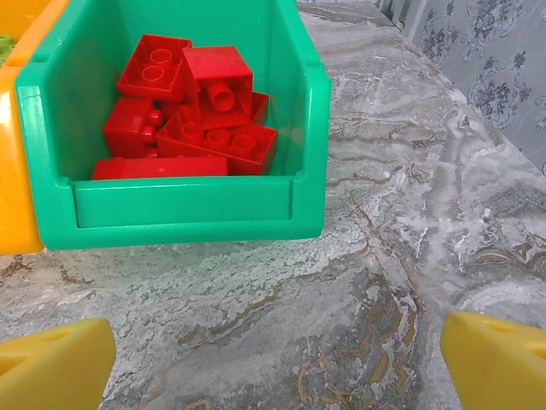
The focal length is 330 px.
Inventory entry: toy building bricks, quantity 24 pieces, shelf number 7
In 3D, how far are the fingertips from the green bin seen at (x=183, y=206), in centimetres? Number only. -> 7.2
To reach the red legos seen at (x=192, y=112), how far do I go left or right, up or down, forward or back, in centimetres? -> left: 4.8; up: 3.9; forward: 12.7
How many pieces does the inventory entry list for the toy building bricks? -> The entry lists 24 pieces.
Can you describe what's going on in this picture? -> A green plastic bin holding several red toy bricks sits on a grey marble-patterned surface, next to part of an orange-yellow bin. Two yellow gripper fingers reach in from the bottom corners, and a floral-patterned wall or covering shows at the upper right.
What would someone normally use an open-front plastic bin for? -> Storing and sorting small items.
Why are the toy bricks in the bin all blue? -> They're red, not blue.
